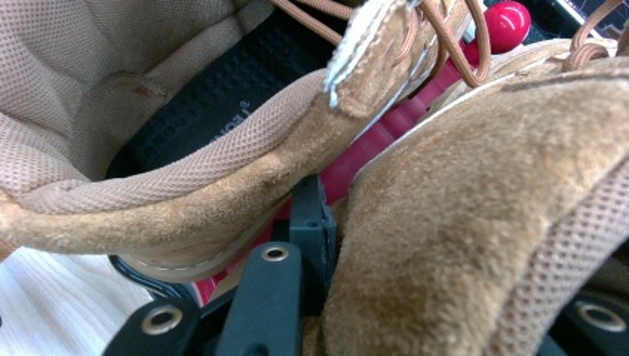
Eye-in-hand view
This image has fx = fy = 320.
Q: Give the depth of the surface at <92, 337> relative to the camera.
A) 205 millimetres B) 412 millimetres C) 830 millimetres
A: B)
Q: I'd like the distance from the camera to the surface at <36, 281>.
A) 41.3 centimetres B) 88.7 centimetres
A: A)
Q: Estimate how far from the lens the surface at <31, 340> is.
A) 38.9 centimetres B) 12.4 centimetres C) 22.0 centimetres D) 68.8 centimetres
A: A)
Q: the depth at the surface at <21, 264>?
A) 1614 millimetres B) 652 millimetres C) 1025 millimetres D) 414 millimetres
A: D)
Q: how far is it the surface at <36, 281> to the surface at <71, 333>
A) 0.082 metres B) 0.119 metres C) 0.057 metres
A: A)
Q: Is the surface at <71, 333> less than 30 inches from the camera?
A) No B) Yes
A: B)
